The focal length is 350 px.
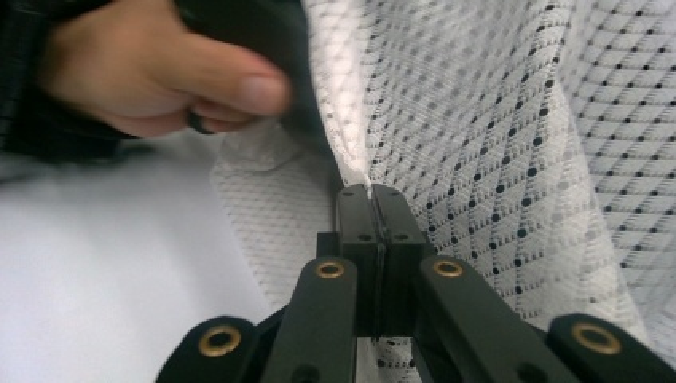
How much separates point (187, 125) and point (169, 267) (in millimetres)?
81

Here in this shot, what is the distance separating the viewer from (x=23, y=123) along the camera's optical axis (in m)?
0.186

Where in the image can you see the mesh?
[493, 120]

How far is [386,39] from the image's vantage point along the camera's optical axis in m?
0.159

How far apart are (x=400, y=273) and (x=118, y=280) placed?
0.574 feet

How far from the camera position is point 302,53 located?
0.442ft

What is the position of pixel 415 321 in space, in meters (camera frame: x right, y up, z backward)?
(0.017, -0.029, -0.076)

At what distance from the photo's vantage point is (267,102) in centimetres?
14.4

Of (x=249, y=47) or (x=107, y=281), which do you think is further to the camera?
(x=107, y=281)

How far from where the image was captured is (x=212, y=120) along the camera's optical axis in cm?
18.4

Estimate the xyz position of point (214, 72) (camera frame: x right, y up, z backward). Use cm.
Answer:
(-4.7, 4.5, -13.2)

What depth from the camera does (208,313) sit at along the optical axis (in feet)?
0.606

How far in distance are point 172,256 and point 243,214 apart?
0.047 metres

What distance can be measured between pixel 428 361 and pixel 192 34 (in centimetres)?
13.8

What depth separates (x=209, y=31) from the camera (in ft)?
0.438

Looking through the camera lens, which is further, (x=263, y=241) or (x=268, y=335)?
(x=263, y=241)

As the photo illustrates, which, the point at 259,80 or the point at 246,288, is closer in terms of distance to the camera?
the point at 259,80

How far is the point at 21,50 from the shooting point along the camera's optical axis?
0.157 metres
